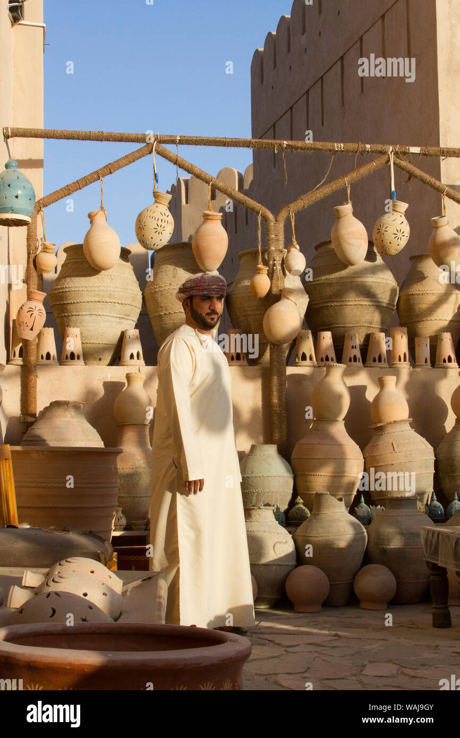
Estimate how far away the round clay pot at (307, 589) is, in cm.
485.5
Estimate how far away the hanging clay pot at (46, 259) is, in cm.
641.8
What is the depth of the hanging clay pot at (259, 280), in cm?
670.5
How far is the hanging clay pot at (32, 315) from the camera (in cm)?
596.1
